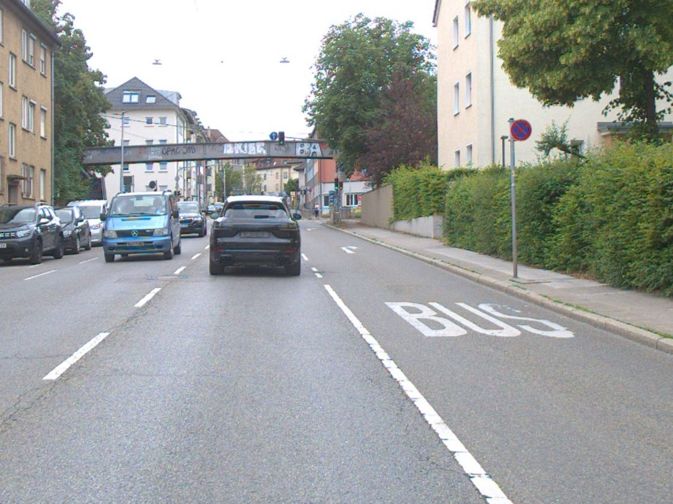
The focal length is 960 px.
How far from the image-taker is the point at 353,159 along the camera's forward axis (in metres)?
57.5

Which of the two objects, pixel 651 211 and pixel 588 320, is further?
pixel 651 211

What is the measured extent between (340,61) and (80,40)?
15.2 meters

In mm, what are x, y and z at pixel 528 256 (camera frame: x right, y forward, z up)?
(4277, 21755, -81)

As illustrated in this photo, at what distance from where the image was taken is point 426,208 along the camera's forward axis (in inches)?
1532

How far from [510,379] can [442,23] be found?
133 feet

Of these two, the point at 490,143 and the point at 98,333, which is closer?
the point at 98,333

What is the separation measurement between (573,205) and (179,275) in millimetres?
8296

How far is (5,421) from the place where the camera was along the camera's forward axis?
6.59 metres

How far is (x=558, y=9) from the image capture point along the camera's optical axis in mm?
23132

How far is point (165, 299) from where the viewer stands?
15.4 metres

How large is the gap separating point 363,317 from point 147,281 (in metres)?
7.39

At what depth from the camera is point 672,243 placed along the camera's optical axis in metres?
14.5

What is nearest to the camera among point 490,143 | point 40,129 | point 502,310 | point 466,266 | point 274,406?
point 274,406

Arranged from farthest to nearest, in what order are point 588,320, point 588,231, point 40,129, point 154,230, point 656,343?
point 40,129, point 154,230, point 588,231, point 588,320, point 656,343

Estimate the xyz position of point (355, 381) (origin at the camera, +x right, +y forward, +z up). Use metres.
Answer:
(0.16, 8.41, -1.08)

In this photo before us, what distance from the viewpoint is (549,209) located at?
2081 cm

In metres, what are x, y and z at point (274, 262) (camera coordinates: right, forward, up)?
(-1.27, 19.66, -0.20)

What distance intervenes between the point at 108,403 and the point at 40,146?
3907 cm

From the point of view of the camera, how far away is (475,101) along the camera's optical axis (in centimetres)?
3996

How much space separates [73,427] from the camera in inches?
254

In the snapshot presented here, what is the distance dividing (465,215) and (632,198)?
13.3 metres
